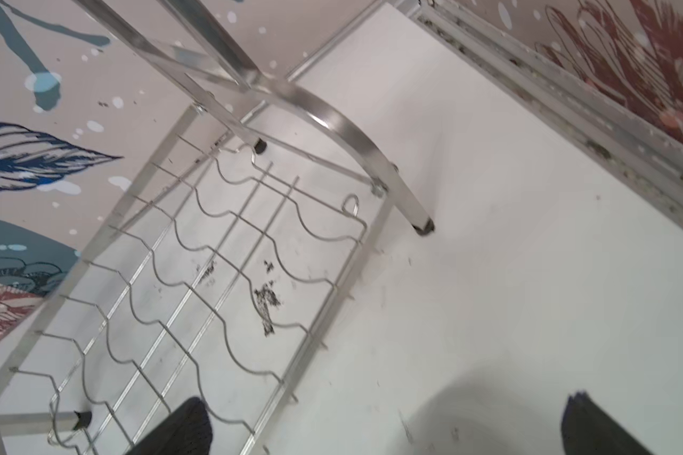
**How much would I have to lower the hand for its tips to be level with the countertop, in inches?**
The tips are 6.6 inches up.

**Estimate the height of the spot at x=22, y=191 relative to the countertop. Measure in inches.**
Its height is 3.4 inches.

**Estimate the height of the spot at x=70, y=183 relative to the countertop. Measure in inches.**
It's 2.3 inches up.

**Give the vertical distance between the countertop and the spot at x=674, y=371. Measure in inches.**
It's 0.0 inches up.

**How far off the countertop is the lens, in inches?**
It's 10.5 inches up.

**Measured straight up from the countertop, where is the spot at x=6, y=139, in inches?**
Its height is 5.1 inches.

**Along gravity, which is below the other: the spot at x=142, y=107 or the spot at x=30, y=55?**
The spot at x=142, y=107 is lower.

